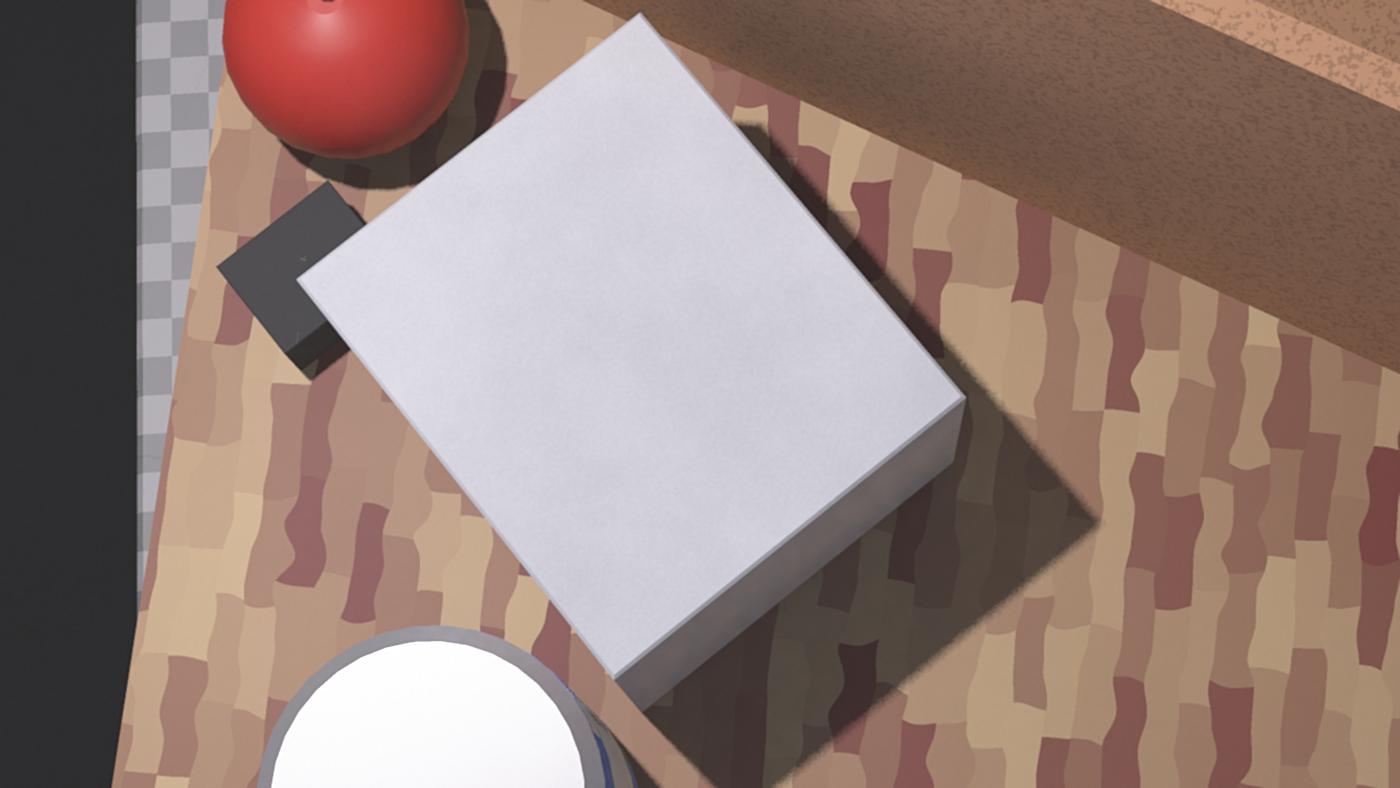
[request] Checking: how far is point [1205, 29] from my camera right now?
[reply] Its depth is about 53.8 centimetres.
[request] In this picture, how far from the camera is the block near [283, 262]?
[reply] Somewhere near 69.1 centimetres.
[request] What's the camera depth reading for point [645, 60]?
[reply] About 63.3 centimetres.
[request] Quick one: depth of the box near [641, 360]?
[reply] Approximately 61.8 centimetres.
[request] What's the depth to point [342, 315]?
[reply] Somewhere near 62.4 centimetres.
